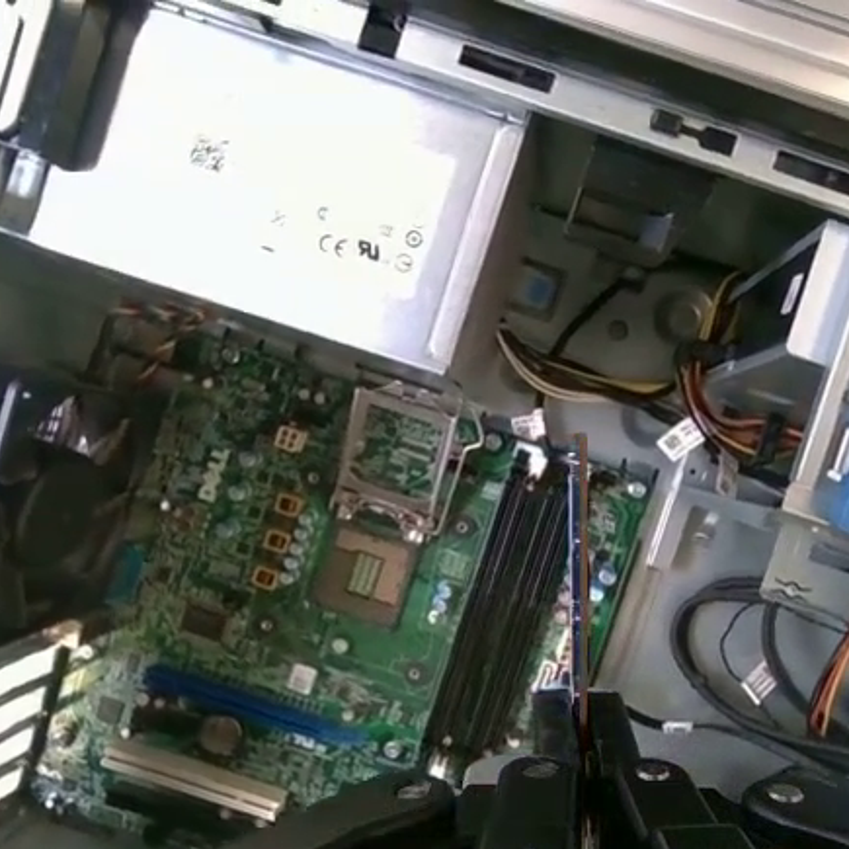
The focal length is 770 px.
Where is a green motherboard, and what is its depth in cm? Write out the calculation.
Pixel: (272, 594)
Edges: (226, 769), (354, 380)
Span in the image = √((354 − 226)² + (769 − 380)²) = 410 px
True span ≈ 20.0 cm
Distance from the camera = focal length × true span ÷ span in the image = 770 × 20.0 ÷ 410 = 37.6 cm
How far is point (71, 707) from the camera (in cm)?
37.5
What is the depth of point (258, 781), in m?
0.376
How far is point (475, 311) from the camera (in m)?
0.248
